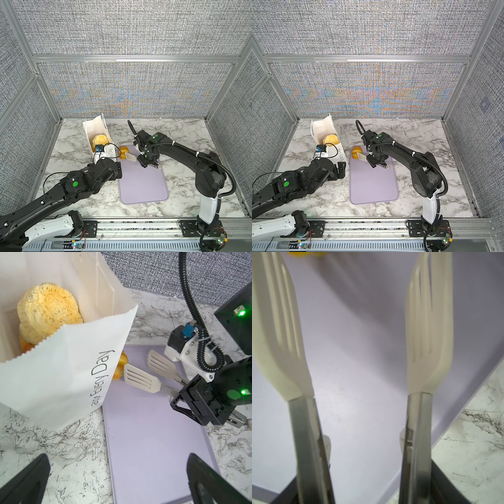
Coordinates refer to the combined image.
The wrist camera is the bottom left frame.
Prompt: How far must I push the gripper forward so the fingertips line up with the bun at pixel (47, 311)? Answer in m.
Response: It's 0.148 m.

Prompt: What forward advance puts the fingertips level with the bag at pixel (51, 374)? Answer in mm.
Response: 36 mm or so.

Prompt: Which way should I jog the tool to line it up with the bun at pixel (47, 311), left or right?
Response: Looks like left.

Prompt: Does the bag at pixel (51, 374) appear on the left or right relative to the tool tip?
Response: I'm going with left.

